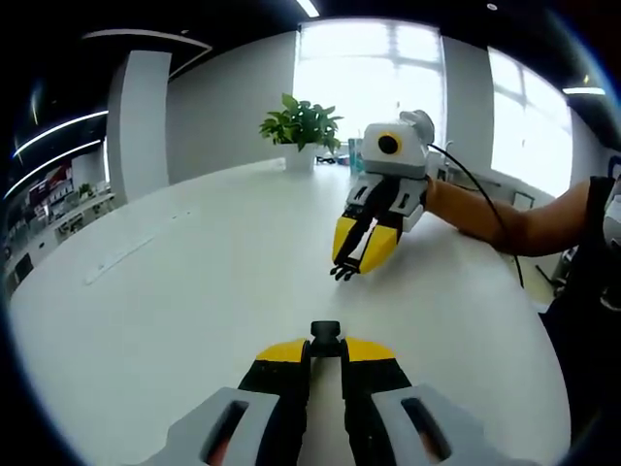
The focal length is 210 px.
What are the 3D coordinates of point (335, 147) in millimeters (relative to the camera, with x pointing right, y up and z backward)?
(72, 445, -868)

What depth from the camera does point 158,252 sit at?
0.773 ft

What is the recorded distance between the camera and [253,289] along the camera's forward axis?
18.5cm

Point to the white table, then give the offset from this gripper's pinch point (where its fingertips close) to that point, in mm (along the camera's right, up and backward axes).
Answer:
[194,282], offset (-131, 10, -64)

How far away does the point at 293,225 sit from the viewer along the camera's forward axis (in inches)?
12.53

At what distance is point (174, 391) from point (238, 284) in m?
0.122

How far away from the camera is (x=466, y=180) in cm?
158.9

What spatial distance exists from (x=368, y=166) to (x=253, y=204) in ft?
0.893

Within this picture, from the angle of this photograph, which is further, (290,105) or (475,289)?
(290,105)

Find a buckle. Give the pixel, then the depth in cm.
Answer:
[324,335], 11.5 cm

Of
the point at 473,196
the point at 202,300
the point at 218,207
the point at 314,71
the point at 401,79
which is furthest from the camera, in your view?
the point at 314,71

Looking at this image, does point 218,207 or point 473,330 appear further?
point 218,207

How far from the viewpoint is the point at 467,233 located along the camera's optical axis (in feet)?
0.974

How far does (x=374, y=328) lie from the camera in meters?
0.143

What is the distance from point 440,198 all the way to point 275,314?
0.905ft

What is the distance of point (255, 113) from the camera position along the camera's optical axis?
2.144m

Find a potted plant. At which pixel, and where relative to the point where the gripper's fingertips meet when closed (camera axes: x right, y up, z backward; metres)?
(301,131), offset (-0.073, 0.512, -0.628)

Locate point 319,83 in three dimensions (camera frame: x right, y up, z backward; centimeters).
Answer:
(0.1, 188.8, -186.8)

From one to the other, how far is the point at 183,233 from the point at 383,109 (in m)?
2.313

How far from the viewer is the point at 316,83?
74.11 inches
